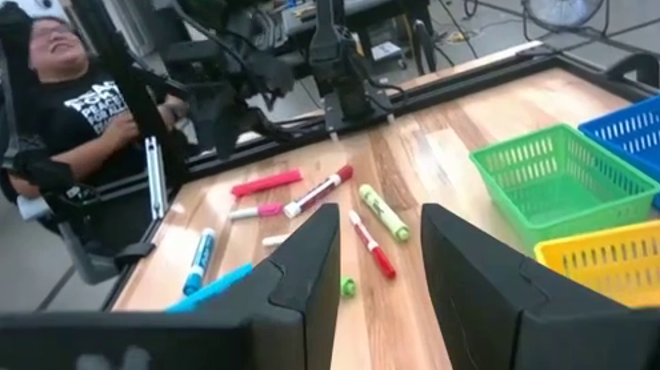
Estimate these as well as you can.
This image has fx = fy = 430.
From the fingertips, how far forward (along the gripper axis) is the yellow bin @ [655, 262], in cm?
Close to 17.4 cm.
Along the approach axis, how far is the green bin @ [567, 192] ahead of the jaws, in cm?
31.6 cm ahead.
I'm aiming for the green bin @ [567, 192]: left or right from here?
Confirmed: right.
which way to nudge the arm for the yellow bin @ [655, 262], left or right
Should be right.
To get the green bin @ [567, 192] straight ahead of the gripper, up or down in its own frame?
It's down.
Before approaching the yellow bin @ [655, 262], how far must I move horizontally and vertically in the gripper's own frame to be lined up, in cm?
You'd move 22.6 cm right and 14.0 cm down.
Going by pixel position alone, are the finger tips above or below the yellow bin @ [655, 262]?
In the picture, the finger tips are above the yellow bin @ [655, 262].
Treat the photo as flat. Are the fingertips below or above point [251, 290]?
The fingertips appear above point [251, 290] in the photo.
